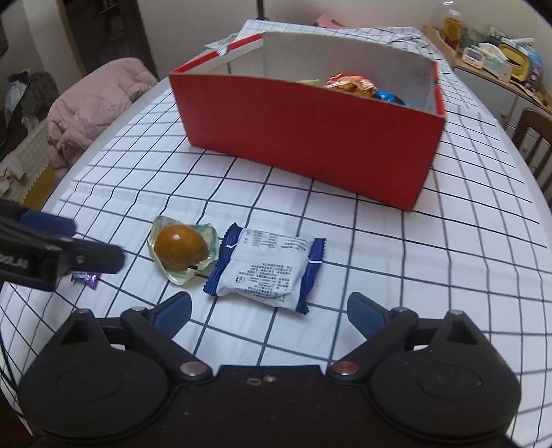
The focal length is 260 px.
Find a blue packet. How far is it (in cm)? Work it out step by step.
Pixel: (273, 270)
Endpoints: (219, 257), (315, 276)
Apparent span = √((315 − 219)² + (276 − 257)²) = 98 px
True span ≈ 7.7 cm
Distance = focal length × true span / apparent span = 260 × 7.7 / 98 = 20.4 cm
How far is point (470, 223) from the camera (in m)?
0.215
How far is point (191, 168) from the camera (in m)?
0.294
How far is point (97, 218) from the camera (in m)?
0.263
